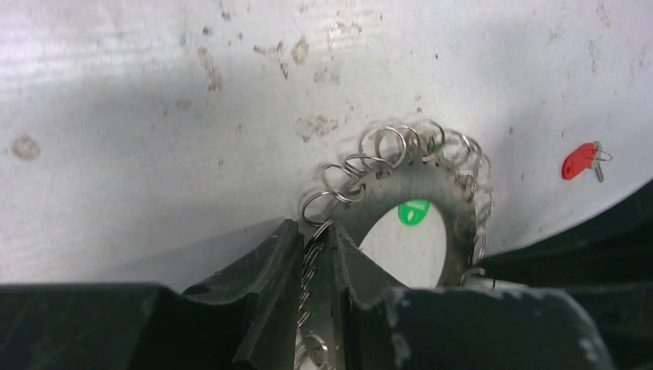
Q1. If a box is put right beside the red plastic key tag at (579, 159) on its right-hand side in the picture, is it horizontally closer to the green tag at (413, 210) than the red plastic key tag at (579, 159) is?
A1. no

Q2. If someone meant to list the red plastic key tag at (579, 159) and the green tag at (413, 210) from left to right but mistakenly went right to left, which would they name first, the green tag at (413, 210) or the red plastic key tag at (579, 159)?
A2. the red plastic key tag

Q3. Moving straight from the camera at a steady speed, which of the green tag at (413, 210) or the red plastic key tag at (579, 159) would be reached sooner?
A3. the green tag

